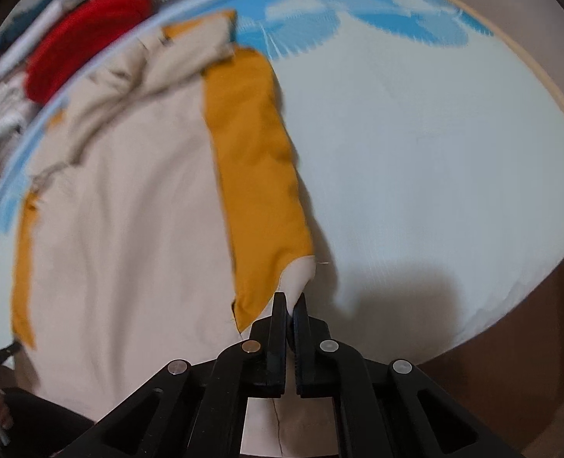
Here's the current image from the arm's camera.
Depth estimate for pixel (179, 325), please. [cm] 19.2 centimeters
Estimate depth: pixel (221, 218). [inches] 8.4 inches
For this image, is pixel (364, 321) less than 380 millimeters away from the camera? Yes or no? Yes
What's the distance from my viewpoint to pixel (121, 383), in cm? 18.4 centimeters
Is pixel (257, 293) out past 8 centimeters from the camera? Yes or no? Yes
